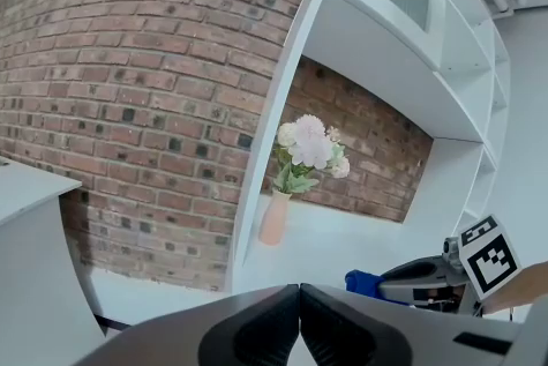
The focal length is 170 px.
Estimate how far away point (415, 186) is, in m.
0.81
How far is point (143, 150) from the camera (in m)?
0.42
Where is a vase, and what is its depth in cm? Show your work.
Position in the image: (275, 218)
Edges: (268, 244), (280, 193)
Size in pixels = sqrt((280 - 268)^2 + (244 - 193)^2) = 52 px
Real size ≈ 12.5 cm
Depth = focal length * real size / size in pixels = 170 * 12.5 / 52 = 40.9 cm
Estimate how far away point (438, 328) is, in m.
0.05
